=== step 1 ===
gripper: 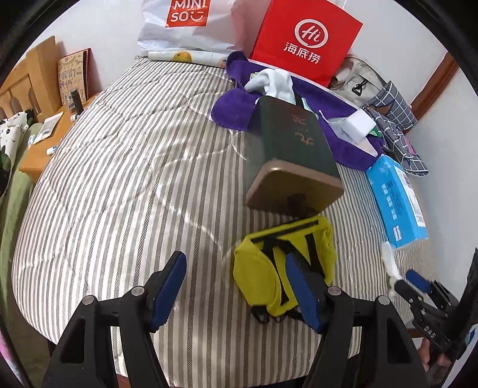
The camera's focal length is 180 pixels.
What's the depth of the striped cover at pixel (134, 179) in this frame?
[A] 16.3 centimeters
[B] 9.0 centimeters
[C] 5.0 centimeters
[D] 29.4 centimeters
A
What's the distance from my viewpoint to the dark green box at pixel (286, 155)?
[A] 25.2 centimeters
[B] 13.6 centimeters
B
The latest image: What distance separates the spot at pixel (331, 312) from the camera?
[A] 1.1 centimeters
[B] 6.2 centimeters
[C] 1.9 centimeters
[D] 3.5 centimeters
B
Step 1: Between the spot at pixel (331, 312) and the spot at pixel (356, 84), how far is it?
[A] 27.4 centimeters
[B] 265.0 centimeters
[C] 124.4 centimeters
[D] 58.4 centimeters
D
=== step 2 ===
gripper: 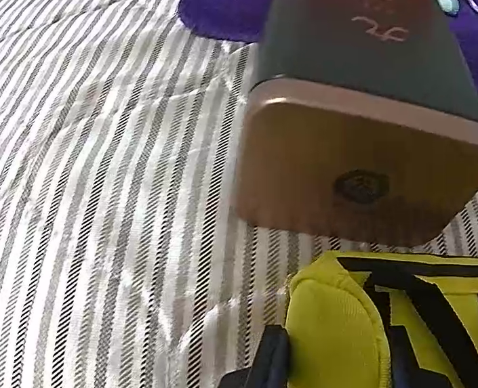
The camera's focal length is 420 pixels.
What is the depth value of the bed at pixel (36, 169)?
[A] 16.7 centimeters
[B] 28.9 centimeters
A
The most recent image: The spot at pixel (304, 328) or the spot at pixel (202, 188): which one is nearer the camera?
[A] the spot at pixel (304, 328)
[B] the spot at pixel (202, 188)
A
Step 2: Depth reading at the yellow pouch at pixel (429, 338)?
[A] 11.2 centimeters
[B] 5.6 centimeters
A
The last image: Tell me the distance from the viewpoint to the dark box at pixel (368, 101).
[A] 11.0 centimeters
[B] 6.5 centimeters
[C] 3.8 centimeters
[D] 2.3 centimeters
A
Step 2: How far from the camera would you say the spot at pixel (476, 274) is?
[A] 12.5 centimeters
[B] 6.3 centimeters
A
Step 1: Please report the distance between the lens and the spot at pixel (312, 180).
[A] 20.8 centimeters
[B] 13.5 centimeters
B
